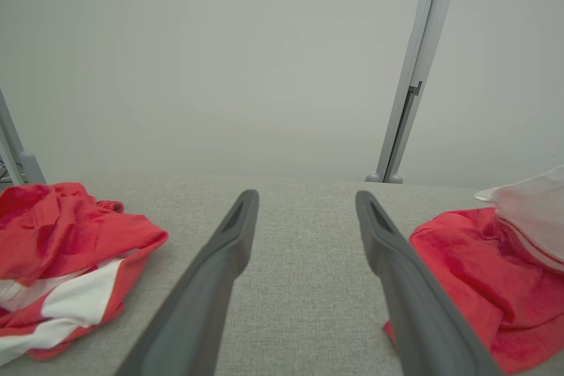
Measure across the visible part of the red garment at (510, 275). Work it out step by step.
True span ≈ 15.6 cm
Edge pixels: (464, 210), (563, 347)
Span in the image = √((563 - 464)² + (347 - 210)²) = 169 px
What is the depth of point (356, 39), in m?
0.58
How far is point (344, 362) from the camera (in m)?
0.18
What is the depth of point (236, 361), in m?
0.17
